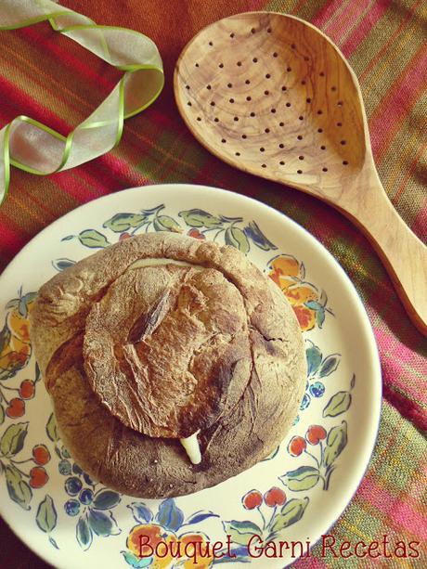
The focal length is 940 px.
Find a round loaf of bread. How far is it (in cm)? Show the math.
Pixel: (168, 362)
Edges: (34, 306), (294, 416)
Size in the image = √((294 − 34)² + (416 − 306)²) = 282 px
Actual size ≈ 15.0 cm
Depth = focal length × actual size / size in the image = 940 × 15.0 / 282 = 50.0 cm
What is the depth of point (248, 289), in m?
0.515
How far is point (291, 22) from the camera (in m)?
0.643
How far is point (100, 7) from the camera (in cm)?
65.7
